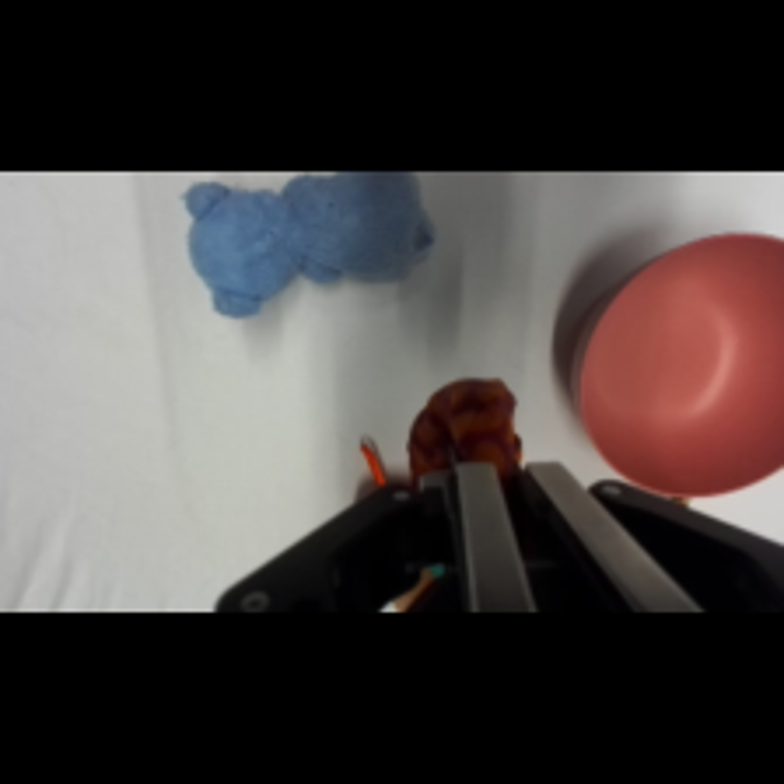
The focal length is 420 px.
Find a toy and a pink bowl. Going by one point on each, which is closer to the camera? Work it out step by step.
Toy: at (246, 246), depth ~ 24.8 cm
Pink bowl: at (680, 390), depth ~ 32.6 cm
Comparison: 24.8 < 32.6
Closer: toy
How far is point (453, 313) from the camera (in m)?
0.325
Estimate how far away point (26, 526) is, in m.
0.371
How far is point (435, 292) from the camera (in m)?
0.321
